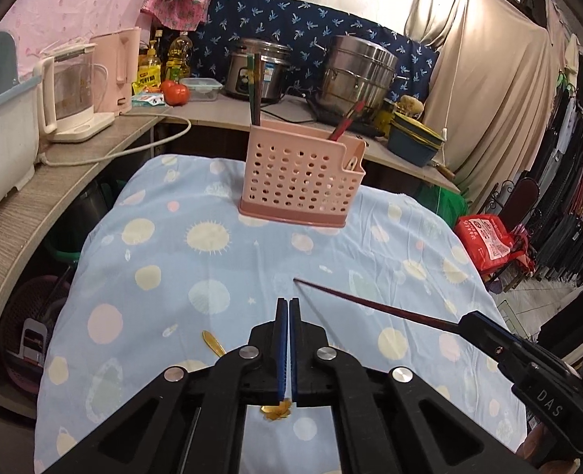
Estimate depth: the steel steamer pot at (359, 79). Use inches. 27.6 in
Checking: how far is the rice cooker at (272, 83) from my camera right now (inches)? 31.8 in
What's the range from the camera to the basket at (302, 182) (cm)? 35.5 cm
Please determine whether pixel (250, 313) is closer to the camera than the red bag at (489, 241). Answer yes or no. yes
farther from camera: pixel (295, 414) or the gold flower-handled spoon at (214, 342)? the gold flower-handled spoon at (214, 342)
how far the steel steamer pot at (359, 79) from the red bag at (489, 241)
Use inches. 36.0 in
